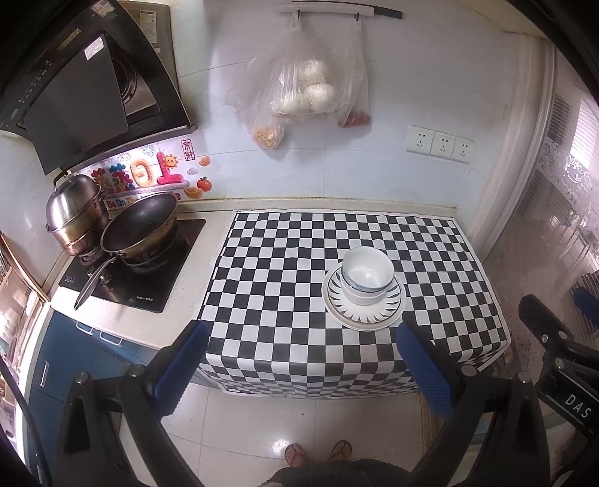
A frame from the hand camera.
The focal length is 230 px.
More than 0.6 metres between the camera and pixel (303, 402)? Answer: yep
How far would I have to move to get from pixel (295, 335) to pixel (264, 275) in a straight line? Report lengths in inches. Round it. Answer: around 8 inches
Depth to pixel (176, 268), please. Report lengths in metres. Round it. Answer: around 0.64 metres
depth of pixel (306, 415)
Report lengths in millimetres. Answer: around 964 millimetres
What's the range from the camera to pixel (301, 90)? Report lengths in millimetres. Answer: around 436 millimetres
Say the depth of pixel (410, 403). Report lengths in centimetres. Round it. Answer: around 96 centimetres
